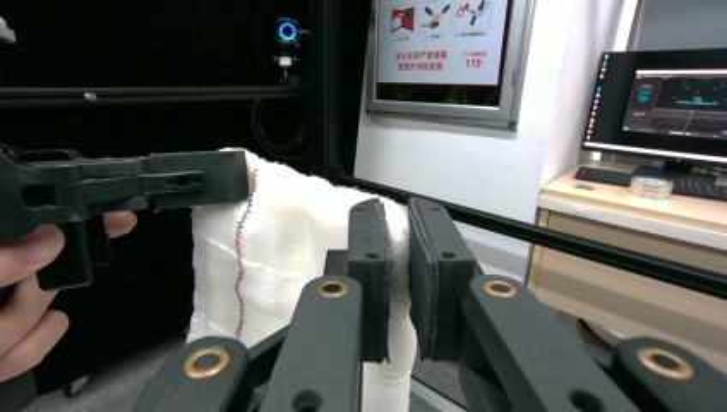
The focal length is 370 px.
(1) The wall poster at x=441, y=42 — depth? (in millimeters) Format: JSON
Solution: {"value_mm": 1266}
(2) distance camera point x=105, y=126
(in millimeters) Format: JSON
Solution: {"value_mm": 1018}
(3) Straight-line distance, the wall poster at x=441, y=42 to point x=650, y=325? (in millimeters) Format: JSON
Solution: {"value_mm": 1102}
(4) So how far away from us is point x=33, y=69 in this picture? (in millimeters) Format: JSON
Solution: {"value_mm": 864}
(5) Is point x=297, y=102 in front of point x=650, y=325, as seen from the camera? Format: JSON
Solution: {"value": false}
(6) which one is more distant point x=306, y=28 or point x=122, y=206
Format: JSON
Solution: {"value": "point x=306, y=28"}
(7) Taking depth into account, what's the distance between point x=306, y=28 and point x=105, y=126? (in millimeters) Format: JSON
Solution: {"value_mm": 710}
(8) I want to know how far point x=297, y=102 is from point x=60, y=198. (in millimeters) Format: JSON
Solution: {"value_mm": 1346}
